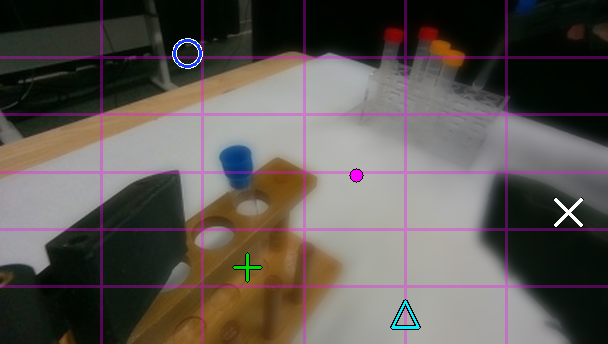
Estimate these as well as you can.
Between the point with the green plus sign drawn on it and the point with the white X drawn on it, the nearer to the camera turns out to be the point with the white X drawn on it.
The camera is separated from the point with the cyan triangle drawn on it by 22.7 cm.
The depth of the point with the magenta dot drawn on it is 34.7 cm.
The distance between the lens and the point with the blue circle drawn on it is 222.4 cm.
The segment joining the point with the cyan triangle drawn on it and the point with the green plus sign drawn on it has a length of 12.0 cm.
